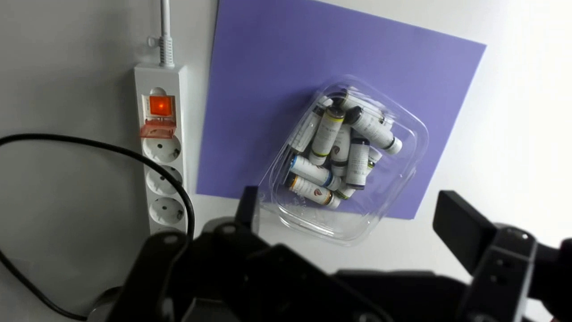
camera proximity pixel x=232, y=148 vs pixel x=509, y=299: Pixel x=509, y=299
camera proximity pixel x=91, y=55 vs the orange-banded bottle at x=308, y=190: Pixel x=91, y=55
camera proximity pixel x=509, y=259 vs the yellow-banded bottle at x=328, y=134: Pixel x=509, y=259
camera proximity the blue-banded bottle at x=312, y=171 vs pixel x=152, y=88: Pixel x=152, y=88
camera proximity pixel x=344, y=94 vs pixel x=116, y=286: Pixel x=344, y=94
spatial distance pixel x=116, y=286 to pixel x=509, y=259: 52cm
